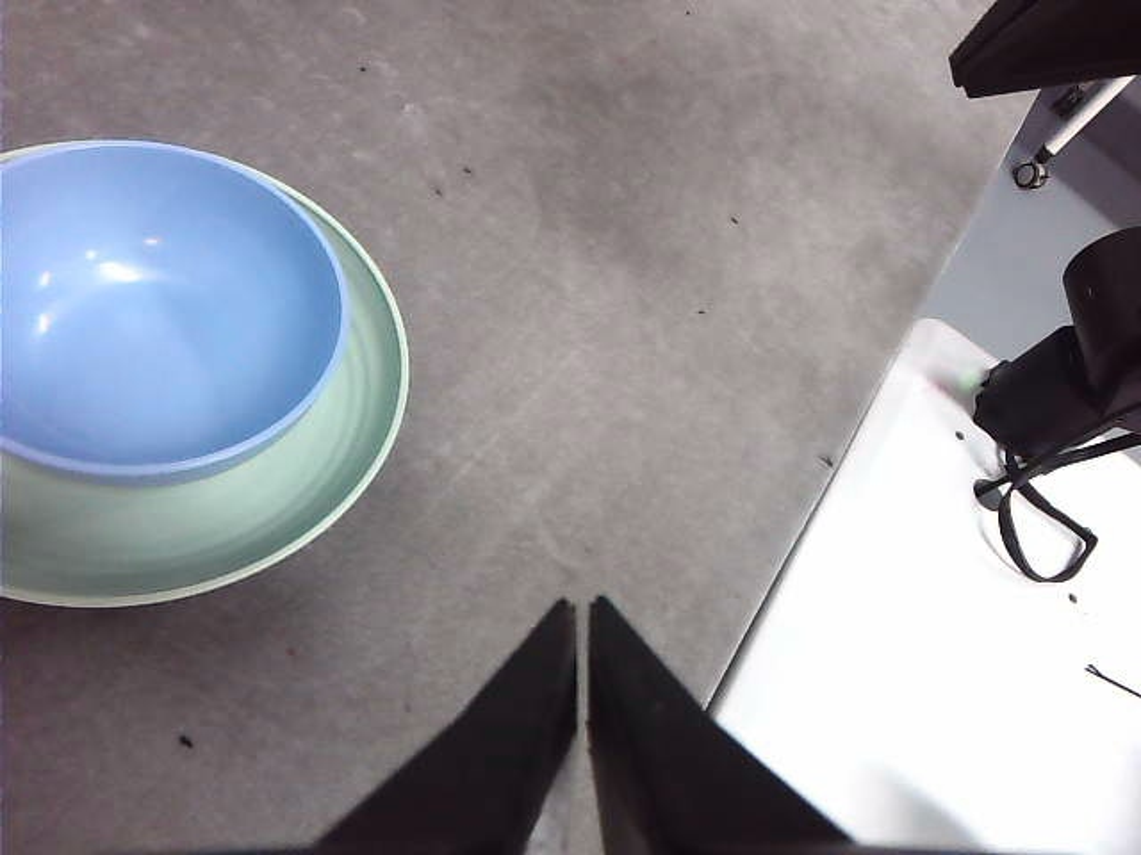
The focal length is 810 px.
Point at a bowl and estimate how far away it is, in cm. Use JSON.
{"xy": [161, 303], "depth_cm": 30.4}
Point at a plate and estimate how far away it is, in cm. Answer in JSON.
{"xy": [266, 517], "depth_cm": 28.3}
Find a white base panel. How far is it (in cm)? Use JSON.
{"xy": [892, 661], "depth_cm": 38.8}
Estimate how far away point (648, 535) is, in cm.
37.5
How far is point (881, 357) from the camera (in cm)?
48.5
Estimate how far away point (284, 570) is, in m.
0.311
